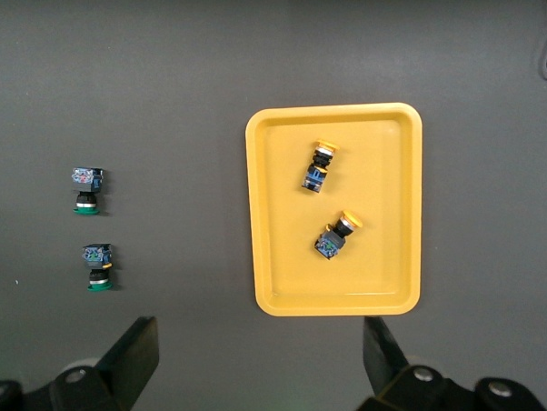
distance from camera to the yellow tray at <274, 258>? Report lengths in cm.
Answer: 60 centimeters.
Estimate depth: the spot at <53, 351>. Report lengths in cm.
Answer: 66 centimeters.
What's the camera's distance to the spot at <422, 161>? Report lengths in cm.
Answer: 55 centimeters.
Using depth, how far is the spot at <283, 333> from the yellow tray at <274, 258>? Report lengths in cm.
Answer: 14 centimeters.
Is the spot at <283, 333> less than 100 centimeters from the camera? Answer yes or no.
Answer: Yes.
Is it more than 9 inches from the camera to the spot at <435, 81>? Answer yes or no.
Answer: Yes.
